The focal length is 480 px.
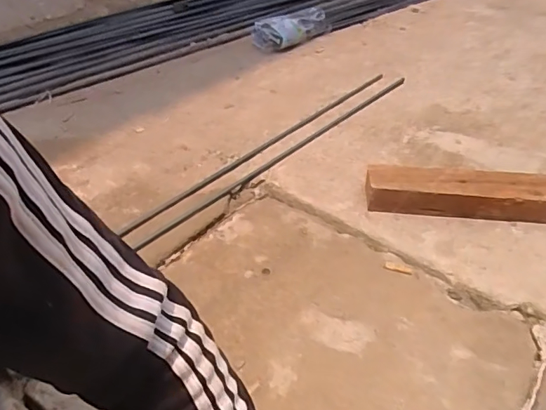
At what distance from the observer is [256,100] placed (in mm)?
1173

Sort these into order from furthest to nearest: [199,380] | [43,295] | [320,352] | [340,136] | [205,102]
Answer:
[205,102], [340,136], [320,352], [199,380], [43,295]

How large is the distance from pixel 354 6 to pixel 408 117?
31.34 inches

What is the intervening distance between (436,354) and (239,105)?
71.8 centimetres

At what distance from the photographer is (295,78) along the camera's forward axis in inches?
50.64

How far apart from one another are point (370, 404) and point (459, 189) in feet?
1.312

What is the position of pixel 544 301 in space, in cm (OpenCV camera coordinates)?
(38.6, 13.6, 70.1)

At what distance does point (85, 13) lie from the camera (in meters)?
1.586

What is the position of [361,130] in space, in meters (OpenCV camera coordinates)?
(0.192, -0.164, 1.053)

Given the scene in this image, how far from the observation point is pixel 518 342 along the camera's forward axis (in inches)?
25.76

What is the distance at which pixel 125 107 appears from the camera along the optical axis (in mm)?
1128

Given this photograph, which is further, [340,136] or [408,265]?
[340,136]

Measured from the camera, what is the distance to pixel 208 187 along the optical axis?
0.880 m

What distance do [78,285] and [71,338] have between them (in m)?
0.032

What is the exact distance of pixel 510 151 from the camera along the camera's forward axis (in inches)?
39.94

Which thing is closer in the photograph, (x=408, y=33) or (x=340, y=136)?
(x=340, y=136)

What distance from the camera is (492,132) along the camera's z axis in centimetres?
106.3

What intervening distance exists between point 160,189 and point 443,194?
0.494 metres

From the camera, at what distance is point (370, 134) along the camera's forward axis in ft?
3.429

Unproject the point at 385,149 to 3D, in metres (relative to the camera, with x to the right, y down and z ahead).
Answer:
(0.234, -0.117, 1.005)

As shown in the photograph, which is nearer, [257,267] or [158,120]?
[257,267]

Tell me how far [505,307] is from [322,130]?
20.56 inches

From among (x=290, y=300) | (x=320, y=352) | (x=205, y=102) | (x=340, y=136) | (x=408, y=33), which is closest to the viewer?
(x=320, y=352)
